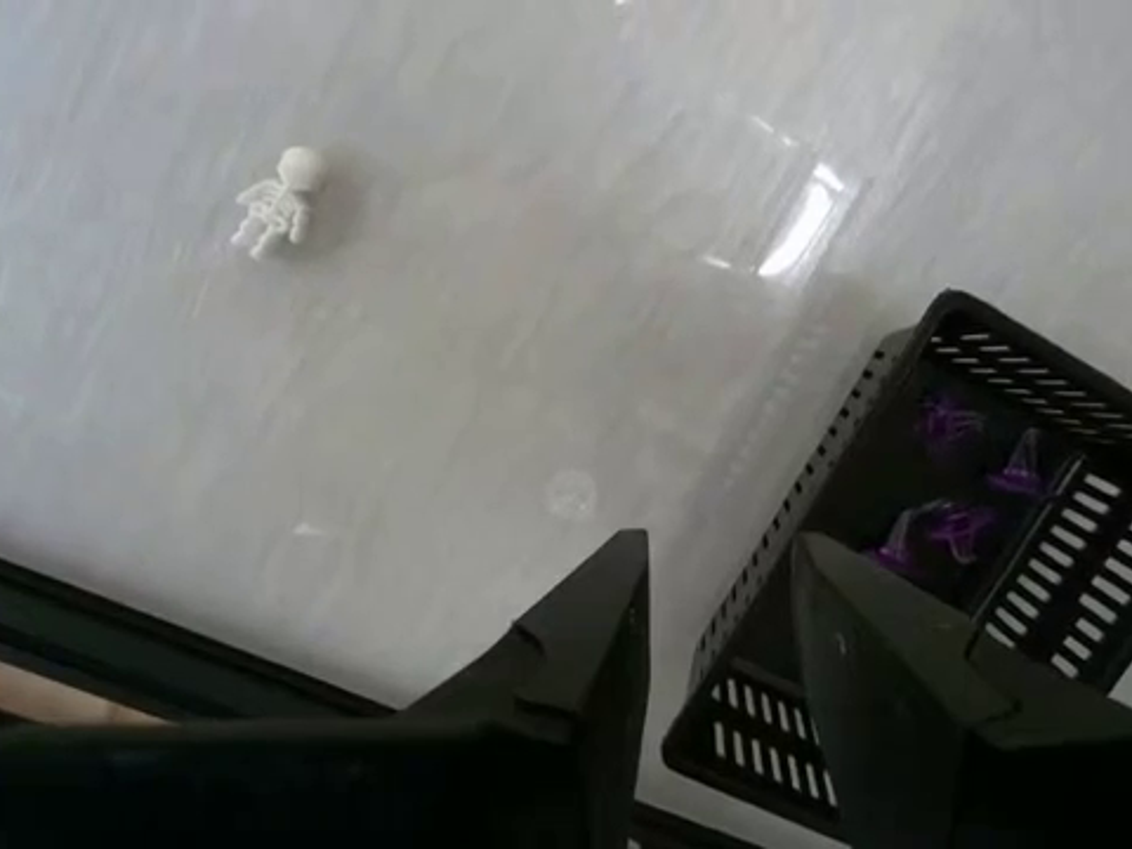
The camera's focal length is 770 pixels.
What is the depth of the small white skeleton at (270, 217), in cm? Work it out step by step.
True span ≈ 3.4 cm
Opposite edges: (258, 258), (294, 146)
Apparent span = √((294 - 258)² + (258 - 146)²) = 118 px
Depth = focal length · true span / apparent span = 770 · 3.4 / 118 = 22.2 cm
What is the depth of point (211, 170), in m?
0.223
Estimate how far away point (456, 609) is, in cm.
26.3
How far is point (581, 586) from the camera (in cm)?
8.6
